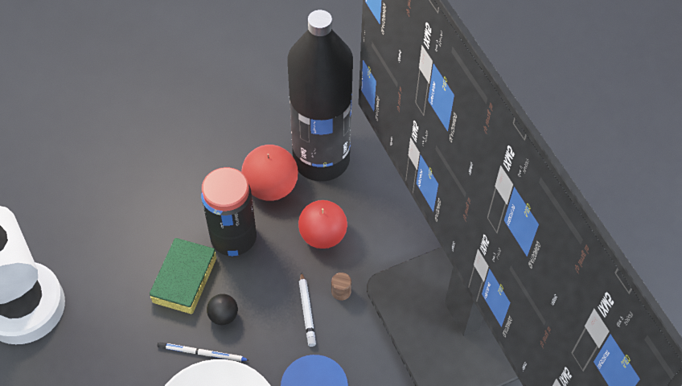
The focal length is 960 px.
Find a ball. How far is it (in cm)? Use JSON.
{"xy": [222, 309], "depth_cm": 130.1}
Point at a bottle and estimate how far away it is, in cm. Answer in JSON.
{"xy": [320, 100], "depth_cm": 129.1}
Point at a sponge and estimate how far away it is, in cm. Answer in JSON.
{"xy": [182, 276], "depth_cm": 134.2}
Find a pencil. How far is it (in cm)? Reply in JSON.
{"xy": [307, 311], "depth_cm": 133.4}
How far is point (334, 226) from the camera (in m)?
1.354
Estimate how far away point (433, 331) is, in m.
1.320
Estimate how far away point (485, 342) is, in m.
1.313
